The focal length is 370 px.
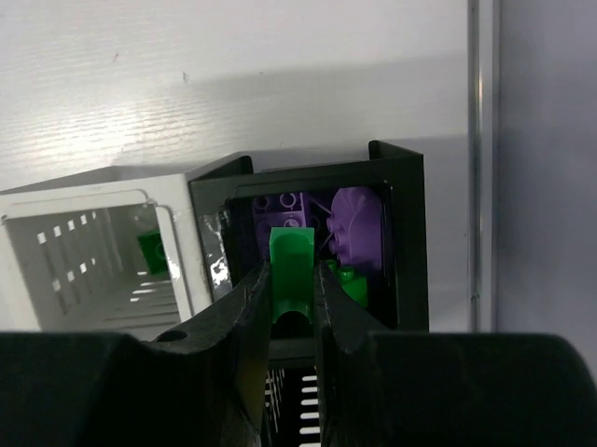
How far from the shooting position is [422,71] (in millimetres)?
273

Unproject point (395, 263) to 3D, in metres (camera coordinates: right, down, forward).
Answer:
(0.043, 0.020, 0.176)

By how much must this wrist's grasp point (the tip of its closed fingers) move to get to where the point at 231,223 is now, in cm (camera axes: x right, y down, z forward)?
(-2.9, -1.8, 2.3)

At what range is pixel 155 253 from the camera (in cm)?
26.6

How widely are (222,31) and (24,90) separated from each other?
0.162 metres

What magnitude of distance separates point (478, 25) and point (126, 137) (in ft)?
0.926

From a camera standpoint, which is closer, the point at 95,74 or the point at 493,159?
the point at 95,74

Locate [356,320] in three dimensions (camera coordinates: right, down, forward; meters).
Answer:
(0.012, 0.023, 0.085)

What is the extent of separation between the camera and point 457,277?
0.316 metres

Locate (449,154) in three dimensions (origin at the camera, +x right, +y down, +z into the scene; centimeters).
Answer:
(11.3, -5.3, 28.8)

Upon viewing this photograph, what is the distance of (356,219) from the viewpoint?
200mm

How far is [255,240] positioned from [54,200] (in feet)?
0.328

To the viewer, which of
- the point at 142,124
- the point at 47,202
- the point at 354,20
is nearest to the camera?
the point at 47,202

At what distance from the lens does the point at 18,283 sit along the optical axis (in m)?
0.180

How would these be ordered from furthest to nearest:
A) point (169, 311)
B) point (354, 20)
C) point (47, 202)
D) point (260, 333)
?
point (354, 20) → point (169, 311) → point (47, 202) → point (260, 333)

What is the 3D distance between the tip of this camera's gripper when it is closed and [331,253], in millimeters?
70

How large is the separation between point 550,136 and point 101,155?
334mm

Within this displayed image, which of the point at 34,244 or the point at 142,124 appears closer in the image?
the point at 34,244

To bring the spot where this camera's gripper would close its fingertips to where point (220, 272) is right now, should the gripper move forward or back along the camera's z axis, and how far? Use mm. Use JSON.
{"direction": "forward", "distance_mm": 29}

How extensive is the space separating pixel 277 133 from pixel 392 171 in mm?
144

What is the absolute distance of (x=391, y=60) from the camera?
271 mm

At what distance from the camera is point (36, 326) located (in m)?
0.187

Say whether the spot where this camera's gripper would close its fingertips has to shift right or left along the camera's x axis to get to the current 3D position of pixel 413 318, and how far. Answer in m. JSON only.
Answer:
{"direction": "right", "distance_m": 0.059}

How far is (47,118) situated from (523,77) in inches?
14.35

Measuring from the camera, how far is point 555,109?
0.782 feet

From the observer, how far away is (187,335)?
7.3cm

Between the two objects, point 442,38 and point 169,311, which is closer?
point 169,311
